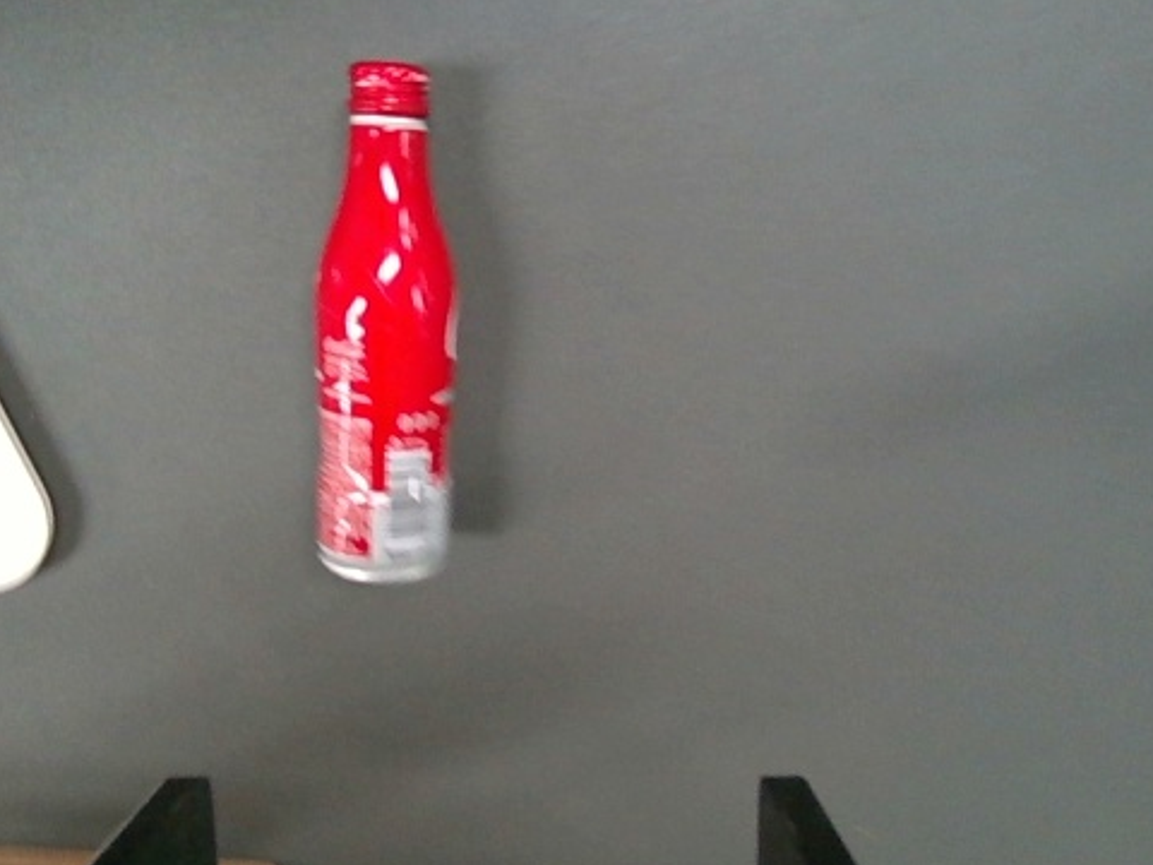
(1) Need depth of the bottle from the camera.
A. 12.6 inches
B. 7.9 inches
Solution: A
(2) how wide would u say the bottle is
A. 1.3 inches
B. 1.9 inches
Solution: B
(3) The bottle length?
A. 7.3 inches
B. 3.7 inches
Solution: A
